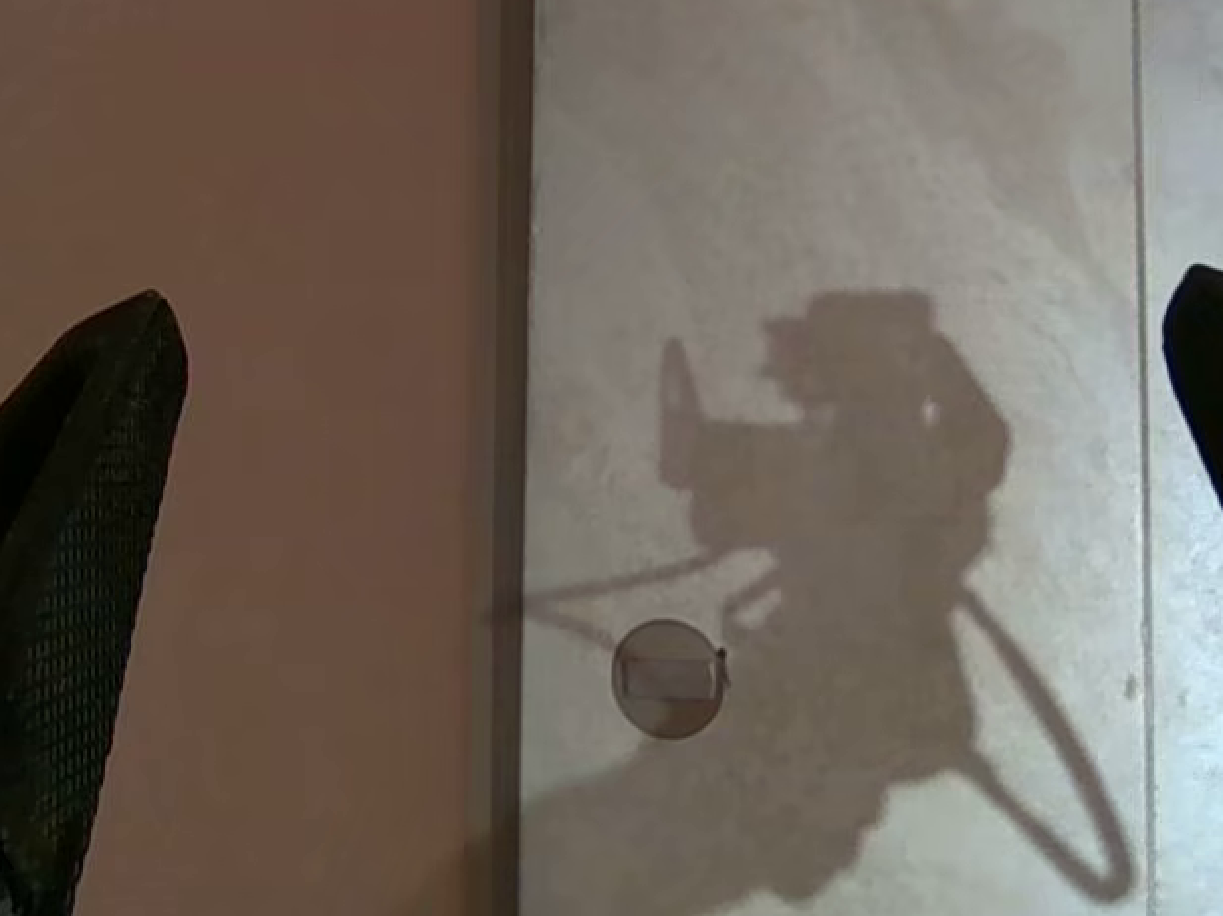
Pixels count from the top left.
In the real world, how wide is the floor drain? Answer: About 6.1 cm
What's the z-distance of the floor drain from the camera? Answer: About 68.0 cm
